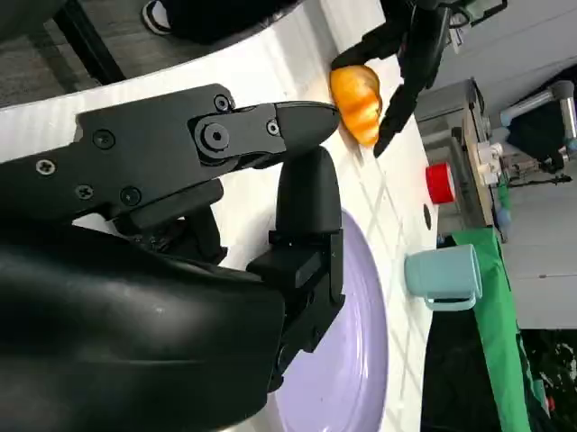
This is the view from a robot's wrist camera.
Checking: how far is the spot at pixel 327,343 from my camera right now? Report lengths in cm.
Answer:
Around 27.7 centimetres.
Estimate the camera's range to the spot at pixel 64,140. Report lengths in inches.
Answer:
Around 5.6 inches.
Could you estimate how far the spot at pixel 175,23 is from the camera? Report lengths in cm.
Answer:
Around 94.0 centimetres.
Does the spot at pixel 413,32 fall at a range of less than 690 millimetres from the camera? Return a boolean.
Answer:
True
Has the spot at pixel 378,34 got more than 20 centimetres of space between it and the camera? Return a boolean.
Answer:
True
